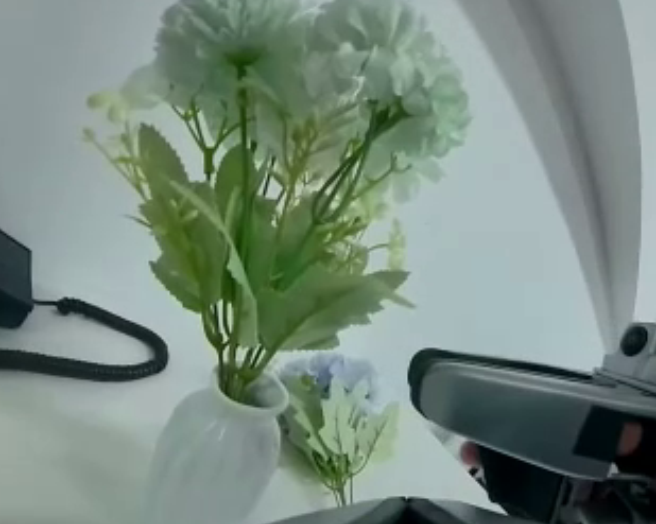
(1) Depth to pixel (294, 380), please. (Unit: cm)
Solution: Approximately 29 cm.
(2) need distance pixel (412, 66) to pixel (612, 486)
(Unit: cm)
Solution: Approximately 19 cm.
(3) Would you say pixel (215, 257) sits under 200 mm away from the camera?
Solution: Yes.
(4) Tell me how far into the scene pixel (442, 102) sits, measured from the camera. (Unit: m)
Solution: Approximately 0.10 m.
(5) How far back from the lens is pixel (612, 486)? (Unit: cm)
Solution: Approximately 8 cm.
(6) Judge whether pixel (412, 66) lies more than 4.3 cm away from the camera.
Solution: Yes.
